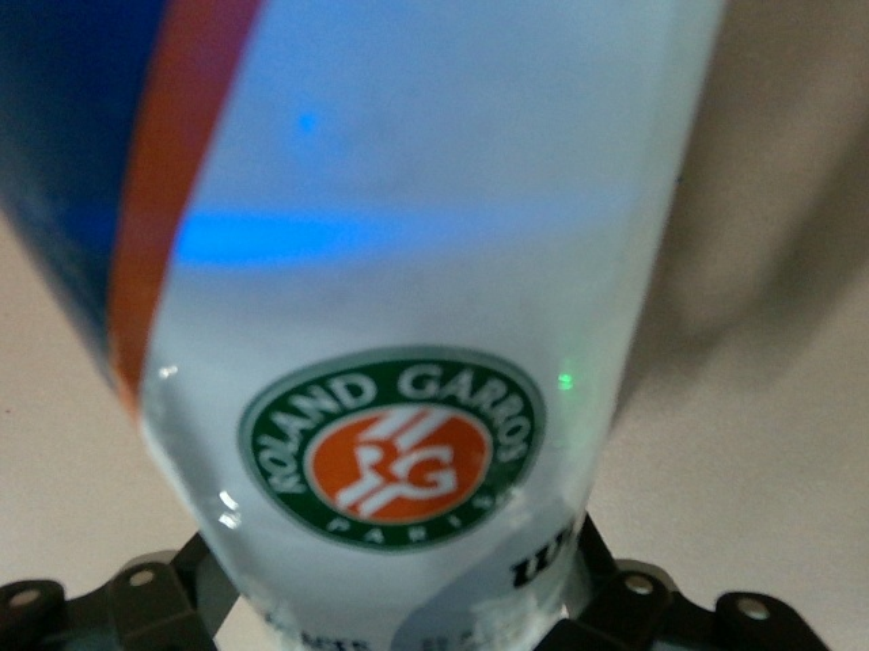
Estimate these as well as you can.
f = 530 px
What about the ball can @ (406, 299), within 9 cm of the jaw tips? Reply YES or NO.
NO

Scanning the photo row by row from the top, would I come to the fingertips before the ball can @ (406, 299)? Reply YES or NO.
NO

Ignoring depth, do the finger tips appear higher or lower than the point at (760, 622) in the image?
higher

